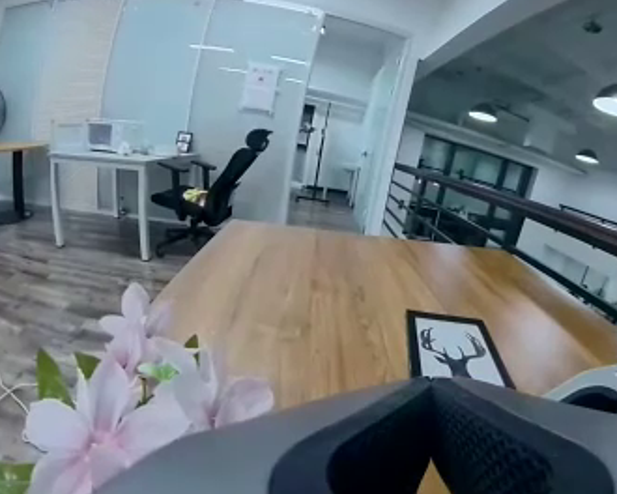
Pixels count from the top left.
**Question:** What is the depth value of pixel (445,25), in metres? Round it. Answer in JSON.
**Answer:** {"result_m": 2.09}

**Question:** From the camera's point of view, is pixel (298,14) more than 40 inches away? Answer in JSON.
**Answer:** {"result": true}

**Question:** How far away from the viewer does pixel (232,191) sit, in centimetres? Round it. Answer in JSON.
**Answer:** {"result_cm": 249}

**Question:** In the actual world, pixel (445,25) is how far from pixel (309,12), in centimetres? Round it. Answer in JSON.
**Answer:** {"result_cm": 141}

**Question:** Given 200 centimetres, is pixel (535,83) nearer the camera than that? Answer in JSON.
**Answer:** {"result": false}

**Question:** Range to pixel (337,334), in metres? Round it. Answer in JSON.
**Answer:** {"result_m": 0.44}

